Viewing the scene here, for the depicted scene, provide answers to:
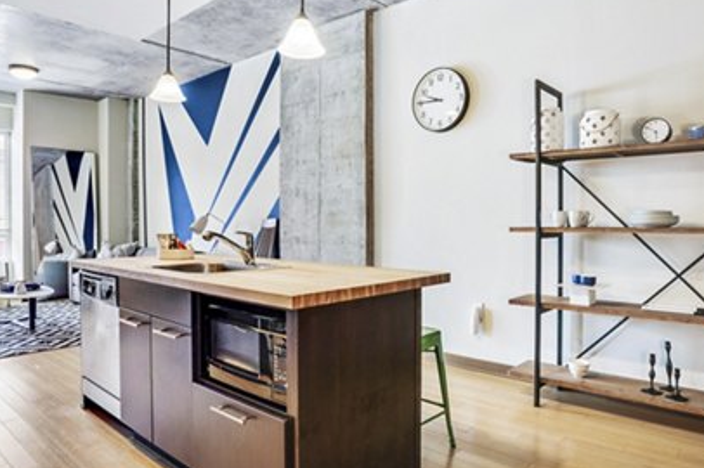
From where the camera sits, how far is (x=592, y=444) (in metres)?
2.36

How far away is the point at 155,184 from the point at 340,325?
630cm

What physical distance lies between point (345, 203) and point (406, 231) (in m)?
0.64

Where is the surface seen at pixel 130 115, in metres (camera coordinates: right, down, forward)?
(-3.42, -1.87, 7.74)

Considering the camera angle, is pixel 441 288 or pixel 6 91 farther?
pixel 6 91

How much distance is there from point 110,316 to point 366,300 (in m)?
1.63

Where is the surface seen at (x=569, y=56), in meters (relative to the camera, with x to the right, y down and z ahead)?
(1.44, -1.17, 3.02)

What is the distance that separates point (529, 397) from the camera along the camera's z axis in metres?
3.00

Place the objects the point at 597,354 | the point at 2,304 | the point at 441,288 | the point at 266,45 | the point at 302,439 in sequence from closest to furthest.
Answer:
the point at 302,439
the point at 597,354
the point at 441,288
the point at 266,45
the point at 2,304

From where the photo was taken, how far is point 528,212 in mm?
3254

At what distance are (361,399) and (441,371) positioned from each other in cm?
69

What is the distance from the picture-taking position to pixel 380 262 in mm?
4223

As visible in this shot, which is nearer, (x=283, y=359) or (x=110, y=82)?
(x=283, y=359)

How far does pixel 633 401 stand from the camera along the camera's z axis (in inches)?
99.3

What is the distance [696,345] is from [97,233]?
26.4ft

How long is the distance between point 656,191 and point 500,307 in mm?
1289

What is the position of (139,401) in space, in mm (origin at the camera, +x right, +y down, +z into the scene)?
(-1002, 794, 2423)

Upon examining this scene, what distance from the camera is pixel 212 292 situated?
1794mm

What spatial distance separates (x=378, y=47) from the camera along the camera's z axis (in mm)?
4117

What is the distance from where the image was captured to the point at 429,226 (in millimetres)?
3833

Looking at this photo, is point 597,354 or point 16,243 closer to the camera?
point 597,354

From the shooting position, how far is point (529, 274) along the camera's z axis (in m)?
3.26

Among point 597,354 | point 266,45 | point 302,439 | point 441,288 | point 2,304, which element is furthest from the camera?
point 2,304
